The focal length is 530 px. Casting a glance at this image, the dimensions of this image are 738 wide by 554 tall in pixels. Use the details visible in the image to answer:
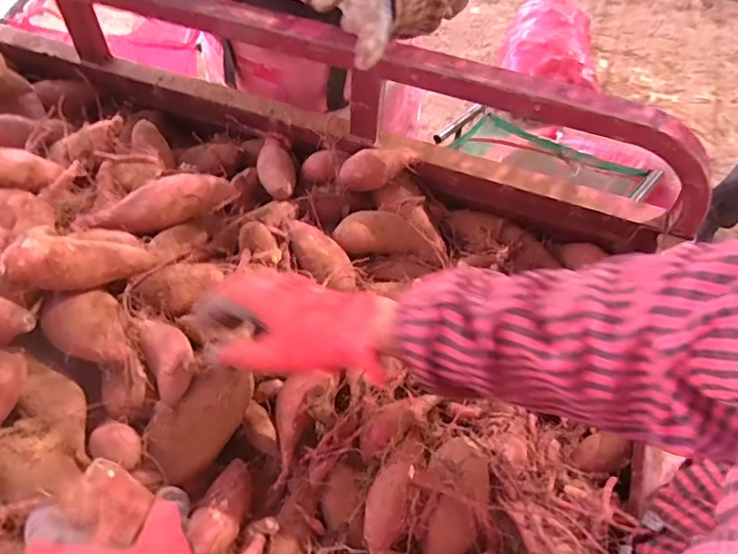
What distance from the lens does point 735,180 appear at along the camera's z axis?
1652 millimetres

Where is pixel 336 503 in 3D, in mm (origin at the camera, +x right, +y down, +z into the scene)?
(-31, 211, 495)

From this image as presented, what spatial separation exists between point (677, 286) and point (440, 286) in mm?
156

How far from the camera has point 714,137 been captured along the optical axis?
7.624 ft

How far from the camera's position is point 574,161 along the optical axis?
1.067 metres

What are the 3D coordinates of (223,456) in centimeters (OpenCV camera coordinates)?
(-14.3, 17.7, 52.3)

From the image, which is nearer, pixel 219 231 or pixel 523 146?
pixel 219 231

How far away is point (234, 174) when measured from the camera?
78.4 cm

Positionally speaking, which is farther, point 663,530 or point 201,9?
point 201,9

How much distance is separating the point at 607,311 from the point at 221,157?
1.952ft

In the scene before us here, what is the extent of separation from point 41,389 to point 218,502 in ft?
0.633

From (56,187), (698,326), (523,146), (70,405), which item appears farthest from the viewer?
(523,146)

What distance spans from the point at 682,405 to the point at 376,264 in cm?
42.6

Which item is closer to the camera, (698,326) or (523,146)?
(698,326)

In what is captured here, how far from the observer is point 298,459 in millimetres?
518

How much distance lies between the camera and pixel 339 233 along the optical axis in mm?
699

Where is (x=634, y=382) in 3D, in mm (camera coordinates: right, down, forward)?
(187, 74, 374)

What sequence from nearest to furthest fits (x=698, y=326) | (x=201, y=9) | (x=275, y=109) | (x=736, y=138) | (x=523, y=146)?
1. (x=698, y=326)
2. (x=201, y=9)
3. (x=275, y=109)
4. (x=523, y=146)
5. (x=736, y=138)

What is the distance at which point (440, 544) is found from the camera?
0.470 metres

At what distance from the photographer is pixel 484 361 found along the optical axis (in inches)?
14.95

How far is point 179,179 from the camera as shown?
2.081ft

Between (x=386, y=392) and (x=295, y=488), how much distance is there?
0.130 meters

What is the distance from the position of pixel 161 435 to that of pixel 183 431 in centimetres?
1.9
